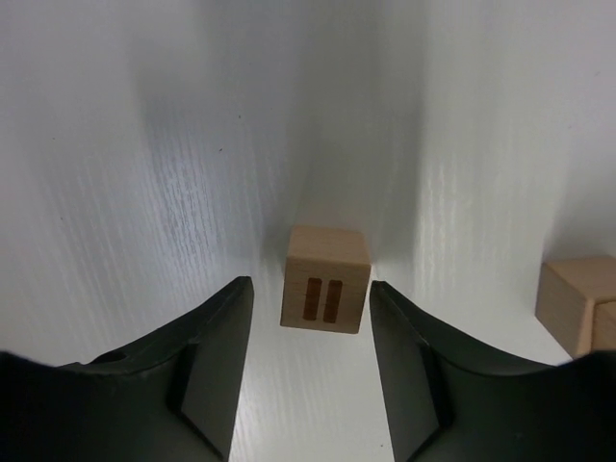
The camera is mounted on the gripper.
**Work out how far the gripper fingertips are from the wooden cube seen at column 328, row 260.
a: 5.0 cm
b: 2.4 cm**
b

